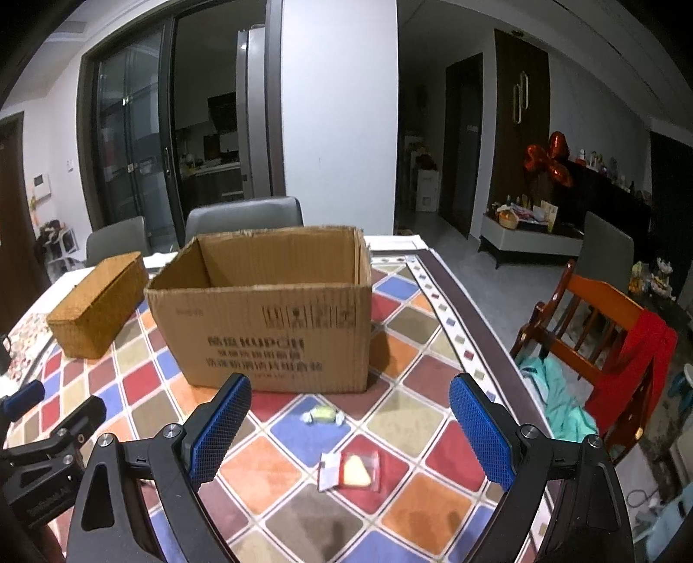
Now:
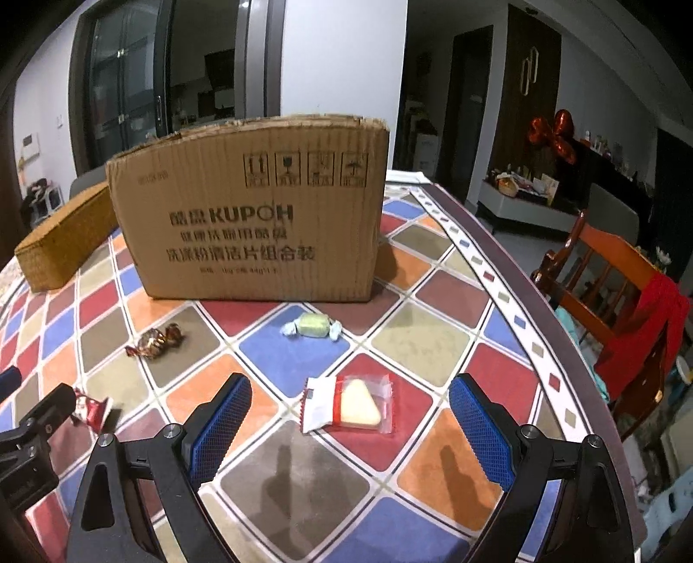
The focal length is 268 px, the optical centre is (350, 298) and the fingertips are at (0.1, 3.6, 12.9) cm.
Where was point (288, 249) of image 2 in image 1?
[302, 364]
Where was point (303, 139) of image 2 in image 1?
[306, 297]
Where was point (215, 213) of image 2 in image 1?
[244, 341]
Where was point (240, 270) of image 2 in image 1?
[266, 375]
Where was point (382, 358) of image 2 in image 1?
[374, 437]
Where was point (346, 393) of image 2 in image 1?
[348, 464]
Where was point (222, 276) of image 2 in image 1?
[252, 378]
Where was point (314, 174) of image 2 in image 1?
[316, 320]
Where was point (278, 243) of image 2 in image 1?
[294, 361]
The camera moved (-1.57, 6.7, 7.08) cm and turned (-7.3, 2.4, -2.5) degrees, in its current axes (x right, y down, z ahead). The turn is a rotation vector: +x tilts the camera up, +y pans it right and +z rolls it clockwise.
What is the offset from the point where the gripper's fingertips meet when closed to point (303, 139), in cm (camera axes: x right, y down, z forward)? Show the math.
Match in image 1: (306, 297)
Lens distortion: too large to triangulate
Depth ≈ 13.9 cm
Right of the camera ≈ -2.8 cm
Down from the camera ≈ -9.6 cm
From the fingertips = (right, down, depth) − fingertips = (-2.8, -9.6, 13.9) − (0.1, 3.6, 12.9) = (-2.9, -13.2, 1.0) cm
Would the fingertips close on that exact spot? no
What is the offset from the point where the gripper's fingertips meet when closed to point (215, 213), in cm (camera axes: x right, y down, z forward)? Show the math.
Match in image 1: (244, 341)
Lens distortion: too large to triangulate
Depth ≈ 16.8 cm
Right of the camera ≈ -9.8 cm
Down from the camera ≈ -6.1 cm
From the fingertips = (right, down, depth) − fingertips = (-9.8, -6.1, 16.8) − (0.1, 3.6, 12.9) = (-9.9, -9.7, 3.9) cm
Would the fingertips close on that exact spot? no
